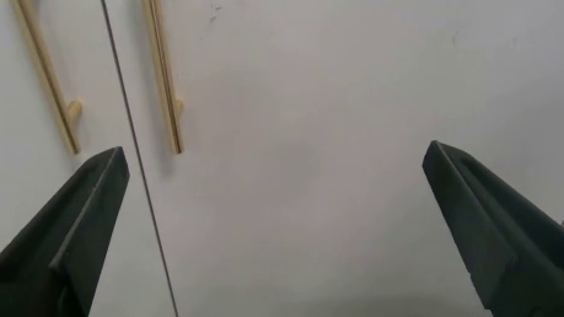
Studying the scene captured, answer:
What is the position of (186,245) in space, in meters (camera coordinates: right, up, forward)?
(-0.098, -0.089, 0.398)

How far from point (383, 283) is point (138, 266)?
276 mm

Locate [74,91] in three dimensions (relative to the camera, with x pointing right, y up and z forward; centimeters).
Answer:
(-15.6, 5.0, 28.8)

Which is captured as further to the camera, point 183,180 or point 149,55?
point 183,180

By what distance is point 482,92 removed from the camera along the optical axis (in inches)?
12.45

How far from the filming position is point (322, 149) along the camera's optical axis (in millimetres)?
338

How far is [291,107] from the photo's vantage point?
311 mm

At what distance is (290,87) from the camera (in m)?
0.301

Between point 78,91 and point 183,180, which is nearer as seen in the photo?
point 78,91

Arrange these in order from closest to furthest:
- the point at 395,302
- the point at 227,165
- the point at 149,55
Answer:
the point at 149,55 < the point at 227,165 < the point at 395,302

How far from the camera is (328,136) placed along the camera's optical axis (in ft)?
1.086

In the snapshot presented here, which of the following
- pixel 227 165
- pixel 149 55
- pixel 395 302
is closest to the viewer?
pixel 149 55

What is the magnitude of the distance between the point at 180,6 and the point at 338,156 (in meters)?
0.172

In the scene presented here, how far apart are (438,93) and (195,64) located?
0.183 m

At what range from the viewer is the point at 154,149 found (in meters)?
0.325

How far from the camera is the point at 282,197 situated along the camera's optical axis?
367 millimetres

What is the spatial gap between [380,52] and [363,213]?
16.0 cm

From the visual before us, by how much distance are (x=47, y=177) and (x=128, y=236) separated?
0.096 metres

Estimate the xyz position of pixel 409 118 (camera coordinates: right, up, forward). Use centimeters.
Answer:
(10.0, 3.1, 32.6)

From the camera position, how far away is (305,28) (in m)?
0.275

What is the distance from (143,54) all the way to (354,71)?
0.152 m

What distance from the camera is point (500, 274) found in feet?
0.308

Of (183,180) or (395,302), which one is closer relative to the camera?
(183,180)
